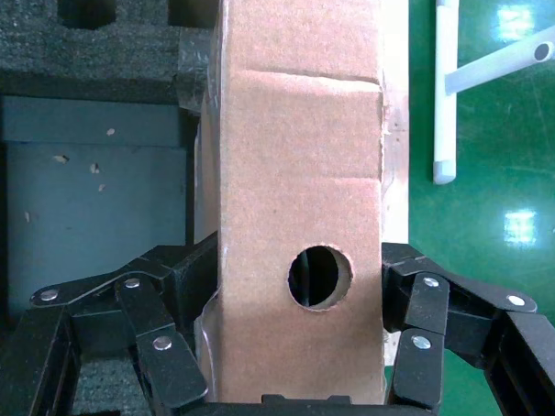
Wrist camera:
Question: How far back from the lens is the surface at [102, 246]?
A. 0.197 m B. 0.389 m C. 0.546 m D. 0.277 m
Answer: B

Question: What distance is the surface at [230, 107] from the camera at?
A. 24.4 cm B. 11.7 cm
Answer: B

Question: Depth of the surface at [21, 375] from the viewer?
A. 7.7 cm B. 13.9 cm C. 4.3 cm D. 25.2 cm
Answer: A

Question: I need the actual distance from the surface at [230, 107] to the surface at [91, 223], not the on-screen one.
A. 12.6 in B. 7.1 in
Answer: A

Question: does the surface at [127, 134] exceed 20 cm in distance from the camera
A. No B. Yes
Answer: B

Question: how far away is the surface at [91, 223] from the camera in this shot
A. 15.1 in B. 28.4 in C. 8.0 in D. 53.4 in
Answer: A

